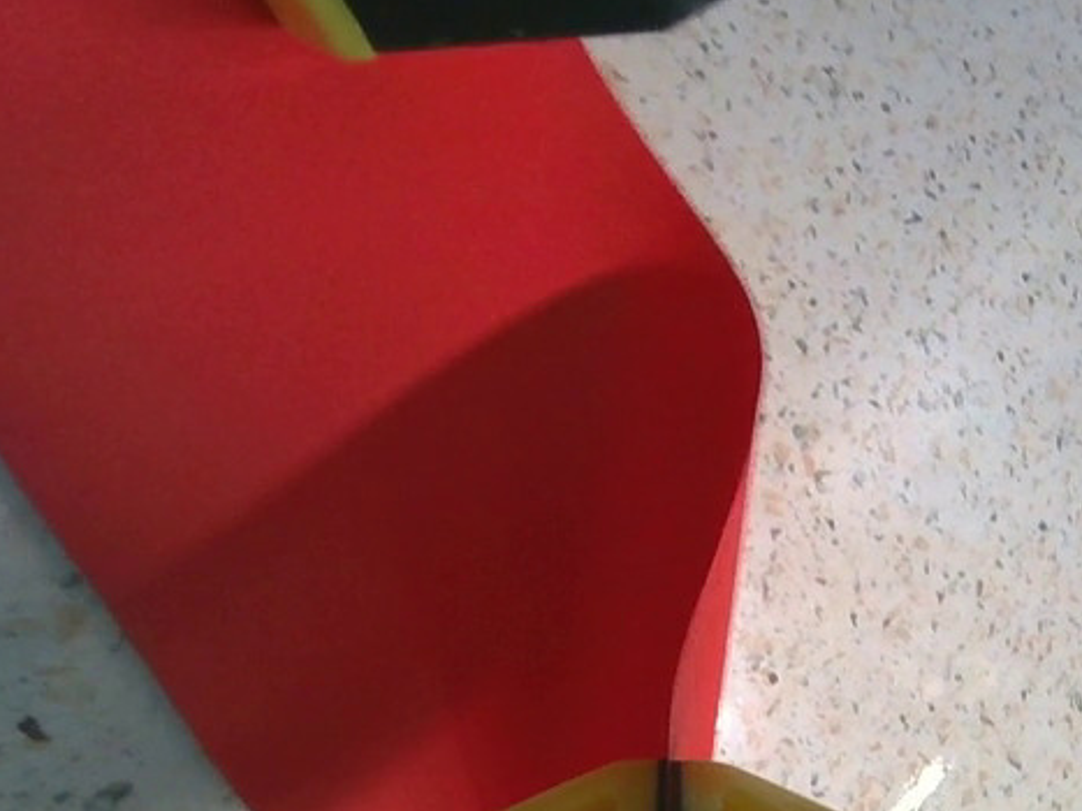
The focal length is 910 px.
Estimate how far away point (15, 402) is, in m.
0.100
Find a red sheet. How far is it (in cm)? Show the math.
Location: (362, 364)
Edges: (49, 522), (629, 126)
Size in pixels = sqrt((629 - 49)^2 + (522 - 126)^2) = 702 px
Real size: about 10.0 cm
Distance = focal length * real size / size in pixels = 910 * 10.0 / 702 = 13.0 cm
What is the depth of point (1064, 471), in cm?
21.1
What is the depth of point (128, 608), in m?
0.106
